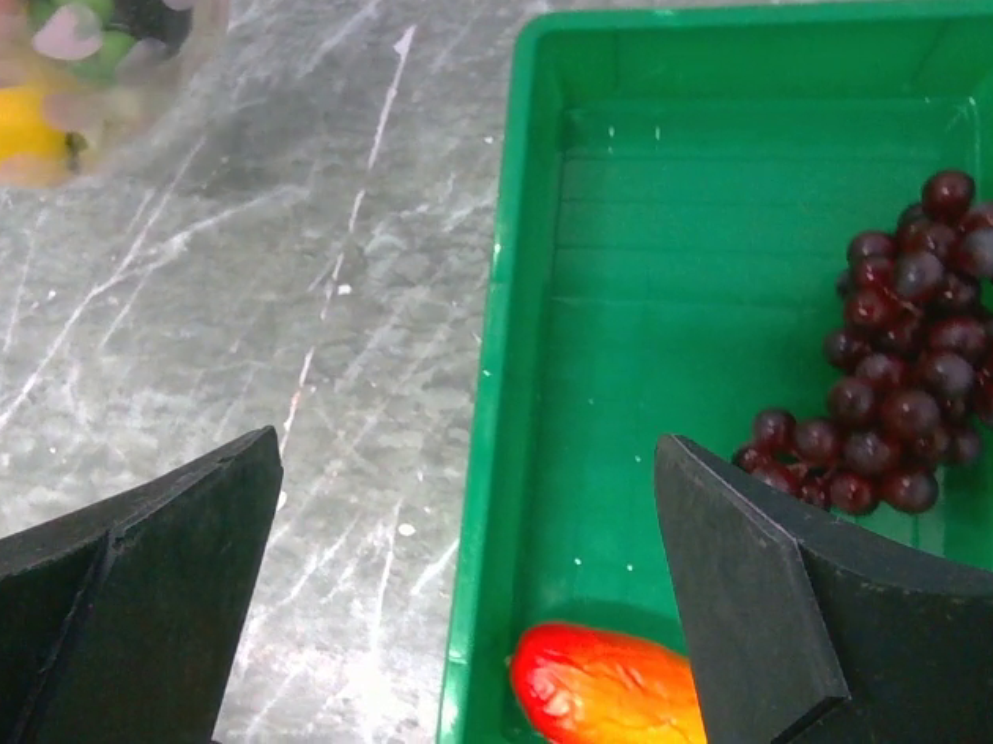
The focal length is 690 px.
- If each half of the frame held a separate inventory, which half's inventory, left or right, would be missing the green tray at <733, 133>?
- left
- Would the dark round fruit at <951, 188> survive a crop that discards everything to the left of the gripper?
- yes
